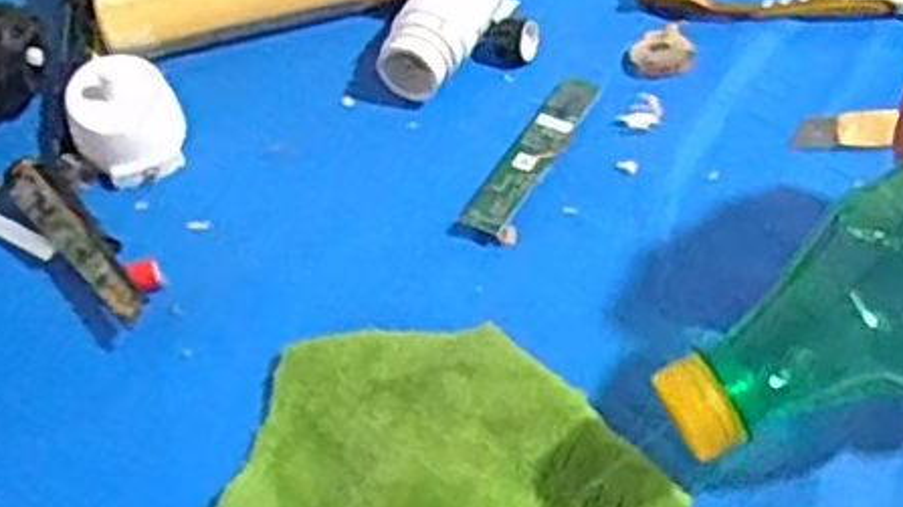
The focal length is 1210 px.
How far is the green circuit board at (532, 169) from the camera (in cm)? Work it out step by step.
Endpoints: (574, 78), (477, 237)
Actual span ≈ 7.5 cm
Span in pixels = √((574 − 477)² + (237 − 78)²) = 186 px
Distance = focal length × actual span / span in pixels = 1210 × 7.5 / 186 = 48.8 cm
